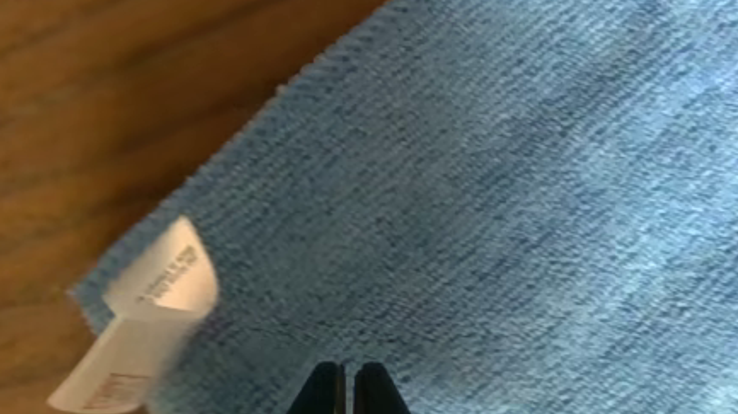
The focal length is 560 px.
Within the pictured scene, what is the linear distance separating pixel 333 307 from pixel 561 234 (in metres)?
0.046

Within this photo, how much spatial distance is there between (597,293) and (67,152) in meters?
0.108

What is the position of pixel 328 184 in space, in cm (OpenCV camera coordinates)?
(-0.8, -0.4, 10.4)

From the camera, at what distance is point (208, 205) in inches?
4.11

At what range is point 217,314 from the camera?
10.3 cm

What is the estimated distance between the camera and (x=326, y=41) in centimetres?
11.0

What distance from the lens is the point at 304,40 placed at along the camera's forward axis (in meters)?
0.110

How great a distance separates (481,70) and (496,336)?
0.167 feet

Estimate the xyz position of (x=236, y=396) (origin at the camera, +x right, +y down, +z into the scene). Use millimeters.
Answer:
(-25, 36, 104)

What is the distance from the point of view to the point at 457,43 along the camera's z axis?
106 mm

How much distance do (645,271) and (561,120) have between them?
0.113 ft

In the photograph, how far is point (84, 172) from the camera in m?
0.108

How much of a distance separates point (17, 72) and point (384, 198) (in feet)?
0.252

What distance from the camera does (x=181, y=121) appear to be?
0.356 ft

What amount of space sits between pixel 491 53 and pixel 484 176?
0.024m

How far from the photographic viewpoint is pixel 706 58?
0.113 meters

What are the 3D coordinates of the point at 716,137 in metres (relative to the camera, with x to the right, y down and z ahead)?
(0.070, -0.014, 0.113)

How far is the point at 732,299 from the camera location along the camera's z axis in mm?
115
